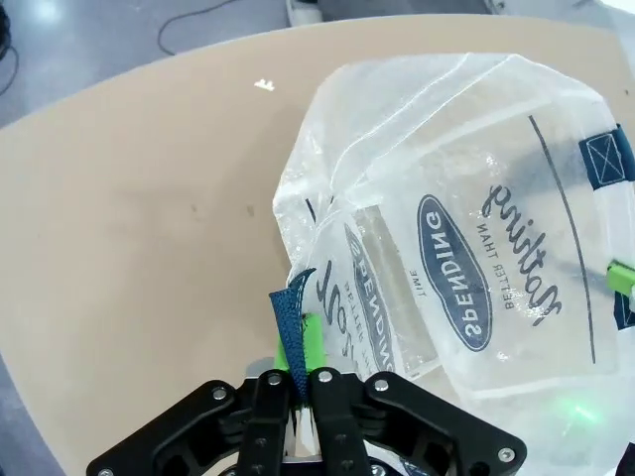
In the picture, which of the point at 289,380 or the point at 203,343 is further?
the point at 203,343

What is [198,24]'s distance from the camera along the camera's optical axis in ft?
3.931

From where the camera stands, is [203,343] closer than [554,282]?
No

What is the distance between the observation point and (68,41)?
3.583 feet

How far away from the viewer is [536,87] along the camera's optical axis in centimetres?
20.5

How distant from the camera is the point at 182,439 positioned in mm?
82

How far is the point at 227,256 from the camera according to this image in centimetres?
36.4

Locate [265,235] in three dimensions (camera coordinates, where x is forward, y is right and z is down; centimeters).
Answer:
(37.1, -5.4, -0.8)

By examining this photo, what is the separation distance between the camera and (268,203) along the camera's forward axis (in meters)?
0.369

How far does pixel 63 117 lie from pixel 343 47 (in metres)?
0.331

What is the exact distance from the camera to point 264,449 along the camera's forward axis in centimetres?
7.6

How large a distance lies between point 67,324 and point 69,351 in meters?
0.033

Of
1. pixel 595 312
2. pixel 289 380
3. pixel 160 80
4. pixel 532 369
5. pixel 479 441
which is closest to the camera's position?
pixel 479 441

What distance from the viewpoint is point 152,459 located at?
0.071 m

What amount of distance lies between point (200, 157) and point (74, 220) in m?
0.158

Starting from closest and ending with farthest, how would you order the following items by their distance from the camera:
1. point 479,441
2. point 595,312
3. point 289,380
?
point 479,441 → point 289,380 → point 595,312

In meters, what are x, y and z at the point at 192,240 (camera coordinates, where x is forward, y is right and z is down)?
(0.357, -0.128, -0.003)

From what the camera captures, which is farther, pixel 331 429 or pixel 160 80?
pixel 160 80

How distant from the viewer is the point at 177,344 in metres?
0.359

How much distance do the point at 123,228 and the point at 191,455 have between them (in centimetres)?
31.5

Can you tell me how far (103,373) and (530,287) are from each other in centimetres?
44.8

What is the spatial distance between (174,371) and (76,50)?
147.0cm

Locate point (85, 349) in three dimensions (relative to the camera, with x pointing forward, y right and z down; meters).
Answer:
(0.339, -0.263, 0.121)
